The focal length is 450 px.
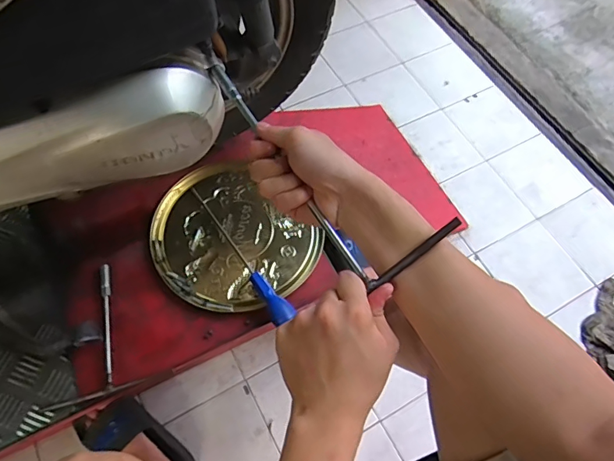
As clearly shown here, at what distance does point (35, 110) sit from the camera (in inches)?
15.54

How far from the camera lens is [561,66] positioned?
145.7cm

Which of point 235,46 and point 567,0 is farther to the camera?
point 567,0

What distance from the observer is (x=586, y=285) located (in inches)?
41.53

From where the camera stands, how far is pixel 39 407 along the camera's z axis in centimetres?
59.3

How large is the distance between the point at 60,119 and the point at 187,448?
67.9 centimetres

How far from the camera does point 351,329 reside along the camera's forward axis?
335 mm

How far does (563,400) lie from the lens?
30.8 cm

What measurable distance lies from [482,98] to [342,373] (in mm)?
1173

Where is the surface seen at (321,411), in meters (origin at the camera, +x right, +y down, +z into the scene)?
(0.011, 0.135, 0.338)

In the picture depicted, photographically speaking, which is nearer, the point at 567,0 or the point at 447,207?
the point at 447,207

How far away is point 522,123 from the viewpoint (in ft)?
4.195

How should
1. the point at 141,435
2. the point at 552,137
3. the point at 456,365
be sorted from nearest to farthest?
the point at 456,365
the point at 141,435
the point at 552,137

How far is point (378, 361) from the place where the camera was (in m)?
0.346

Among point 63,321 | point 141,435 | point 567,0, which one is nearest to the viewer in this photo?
point 63,321

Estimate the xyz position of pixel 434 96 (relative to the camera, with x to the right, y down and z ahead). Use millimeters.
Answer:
(366, -384, 1294)

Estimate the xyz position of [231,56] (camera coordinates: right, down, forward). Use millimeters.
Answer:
(-89, -204, 526)

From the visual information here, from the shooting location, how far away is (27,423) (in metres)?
0.586

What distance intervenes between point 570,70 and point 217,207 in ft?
4.337

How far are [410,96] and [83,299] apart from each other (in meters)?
1.016

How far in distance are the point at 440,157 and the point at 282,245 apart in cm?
66.6

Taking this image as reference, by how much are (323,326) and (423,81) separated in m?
1.153

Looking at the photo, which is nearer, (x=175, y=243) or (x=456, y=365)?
(x=456, y=365)
